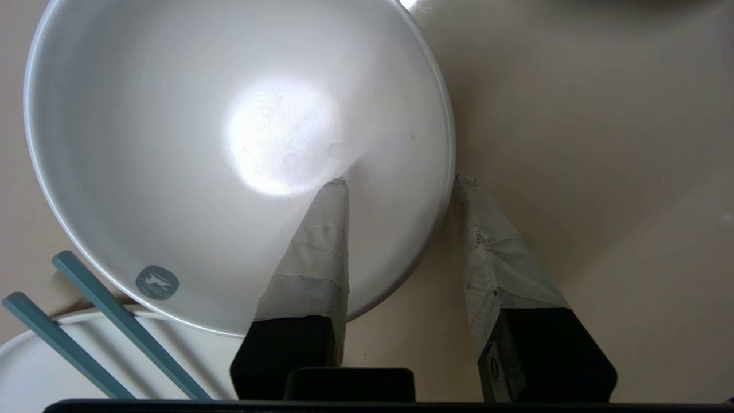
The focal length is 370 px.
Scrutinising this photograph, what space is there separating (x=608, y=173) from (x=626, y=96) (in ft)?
0.128

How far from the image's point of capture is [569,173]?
0.641 feet

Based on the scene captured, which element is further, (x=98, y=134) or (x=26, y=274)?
(x=26, y=274)

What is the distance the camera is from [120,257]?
152mm

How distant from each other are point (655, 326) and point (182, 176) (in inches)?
10.82

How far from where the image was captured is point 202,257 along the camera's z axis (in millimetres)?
176

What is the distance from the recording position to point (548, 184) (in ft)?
0.647

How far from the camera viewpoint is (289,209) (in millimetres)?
184

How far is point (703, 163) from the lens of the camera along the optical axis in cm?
19.0

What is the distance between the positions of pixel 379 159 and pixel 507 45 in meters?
0.085

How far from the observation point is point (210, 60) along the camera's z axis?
160mm

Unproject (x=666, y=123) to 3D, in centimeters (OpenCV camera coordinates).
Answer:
(15.0, -4.4, 18.5)

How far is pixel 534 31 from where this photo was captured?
17.4 centimetres

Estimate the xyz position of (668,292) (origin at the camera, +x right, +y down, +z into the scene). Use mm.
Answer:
(174, 48, 212)

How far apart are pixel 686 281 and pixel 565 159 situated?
10.4cm

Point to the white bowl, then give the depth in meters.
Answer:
(172, 115), 0.165 meters

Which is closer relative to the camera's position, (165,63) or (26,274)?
(165,63)

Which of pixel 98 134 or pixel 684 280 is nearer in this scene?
pixel 98 134
